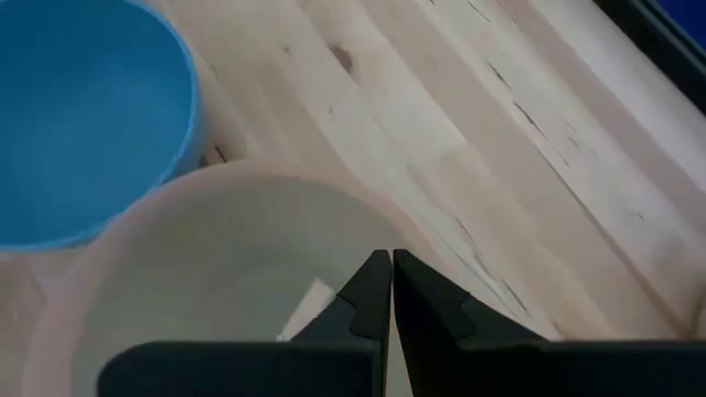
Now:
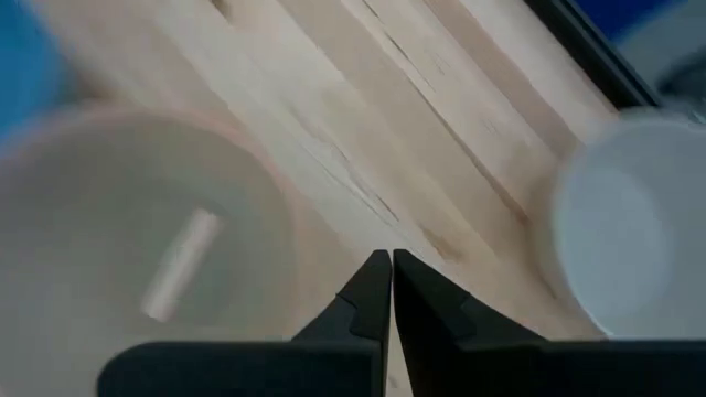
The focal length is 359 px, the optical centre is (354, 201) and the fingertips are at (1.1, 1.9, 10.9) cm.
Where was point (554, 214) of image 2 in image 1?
out of view
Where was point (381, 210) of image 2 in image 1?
[507, 298]
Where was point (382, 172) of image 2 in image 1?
[509, 254]
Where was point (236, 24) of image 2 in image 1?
[360, 83]
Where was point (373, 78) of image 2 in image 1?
[499, 146]
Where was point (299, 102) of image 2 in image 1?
[420, 166]
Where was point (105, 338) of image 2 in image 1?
out of view
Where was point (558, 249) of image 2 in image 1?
out of view
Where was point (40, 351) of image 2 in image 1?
out of view
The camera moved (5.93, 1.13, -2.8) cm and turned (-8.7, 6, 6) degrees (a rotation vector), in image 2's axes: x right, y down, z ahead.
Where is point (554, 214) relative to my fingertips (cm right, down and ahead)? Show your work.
Match in image 1: out of view, so can't triangulate
Estimated depth ≈ 26.0 cm
Right of the camera = (x - centre x) · depth / focal length = (554 - 354) · 26.0 / 359 = 14.5 cm
Down from the camera = (y - centre y) · depth / focal length = (214 - 201) · 26.0 / 359 = 0.9 cm
From the fingertips = (right, down, depth) - fingertips = (14.5, 0.9, 26.0) - (1.1, 1.9, 10.9) = (13.4, -1.0, 15.1) cm
Would closing now pinch that exact spot? no
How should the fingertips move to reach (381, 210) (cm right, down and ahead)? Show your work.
Match in image 1: (507, 298)
Lens distortion: small
Corrected for the turn = (507, 298) rotated by (8.7, -6, -6) degrees = (467, 225)
Parallax in x = 467 - 381 = 86 px
Pixels from centre = 467 - 354 = 113 px
Depth = (focal length · move right - pixels from centre · move ahead) / parallax = (359 · 5.93 - 113 · (-2.8)) / 86 = (2128.87 - (-316.4)) / 86 = 2445.27 / 86 = 28.4 cm
Right of the camera = (x - centre x) · depth / focal length = (381 - 354) · 28.4 / 359 = 2.1 cm
Down from the camera = (y - centre y) · depth / focal length = (210 - 201) · 28.4 / 359 = 0.7 cm
From the fingertips = (right, down, depth) - fingertips = (2.1, 0.7, 28.4) - (1.1, 1.9, 10.9) = (1.0, -1.2, 17.5) cm
Would closing now pinch that exact spot? no
